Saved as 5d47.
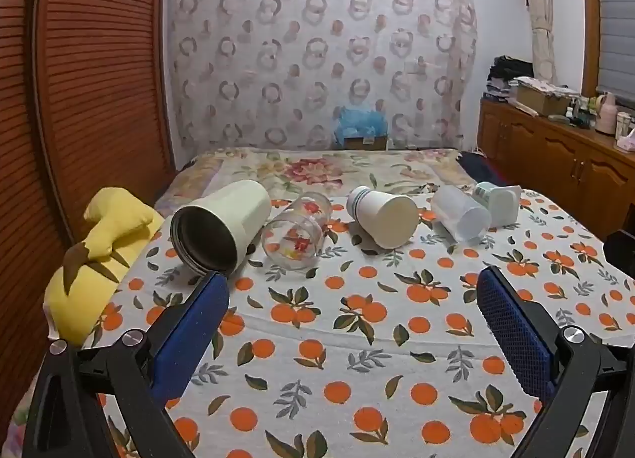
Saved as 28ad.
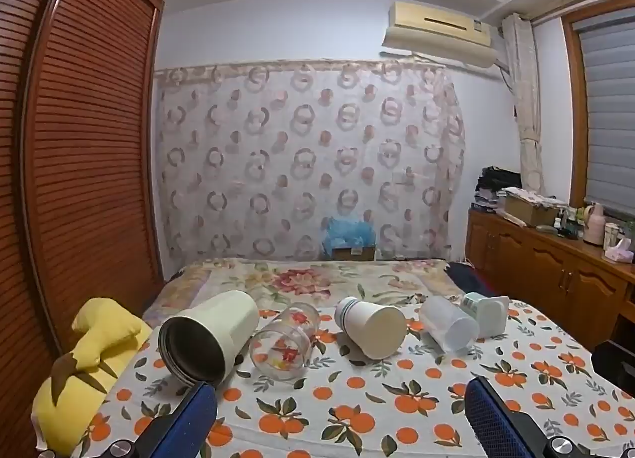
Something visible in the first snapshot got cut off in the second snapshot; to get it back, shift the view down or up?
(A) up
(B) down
B
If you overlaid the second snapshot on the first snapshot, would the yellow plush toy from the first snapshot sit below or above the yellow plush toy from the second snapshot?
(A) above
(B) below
A
